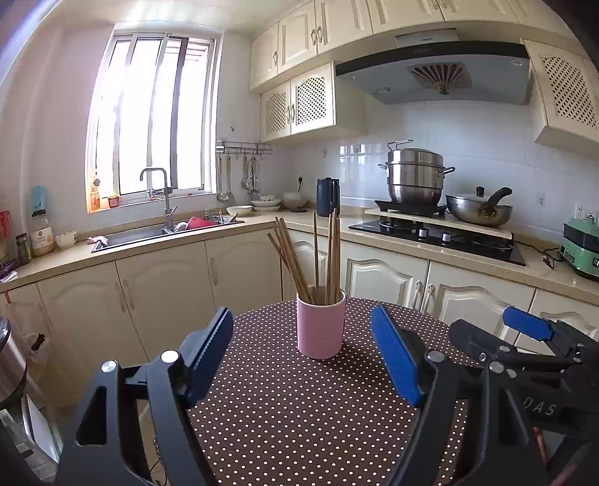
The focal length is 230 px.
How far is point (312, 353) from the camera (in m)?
0.375
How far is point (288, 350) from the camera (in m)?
0.400
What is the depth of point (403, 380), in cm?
7.3
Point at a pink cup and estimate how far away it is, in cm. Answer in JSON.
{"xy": [319, 323], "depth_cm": 35.5}
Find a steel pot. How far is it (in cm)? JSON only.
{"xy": [471, 208], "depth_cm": 69.2}
